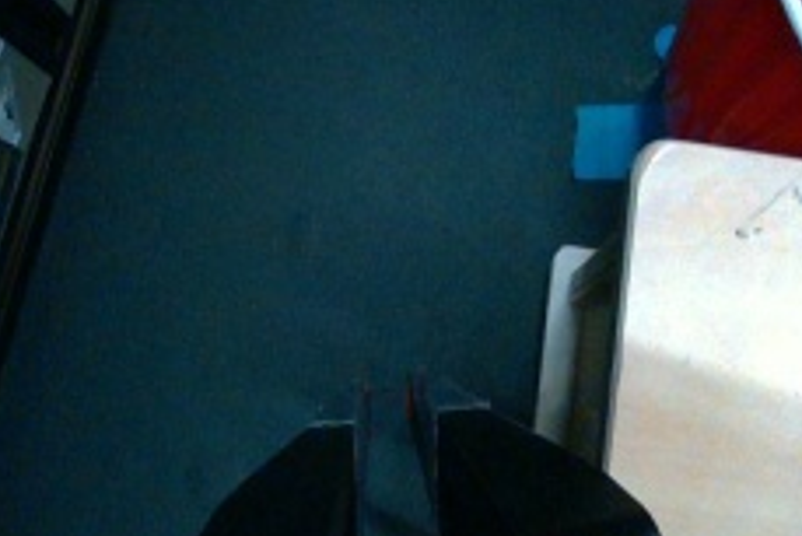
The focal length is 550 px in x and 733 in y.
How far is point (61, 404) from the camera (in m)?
0.25
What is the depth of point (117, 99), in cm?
26.0
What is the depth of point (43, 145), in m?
0.25
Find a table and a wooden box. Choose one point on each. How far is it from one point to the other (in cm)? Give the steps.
Table: pixel (316, 141), depth ≈ 24.8 cm
Wooden box: pixel (733, 387), depth ≈ 12.6 cm
Difference across the image ≈ 13.1 cm
Depth difference = 24.8 - 12.6 = 12.2 cm
Total distance = √(difference across the image² + depth difference²) = √(13.1² + 12.2²) = 17.9 cm
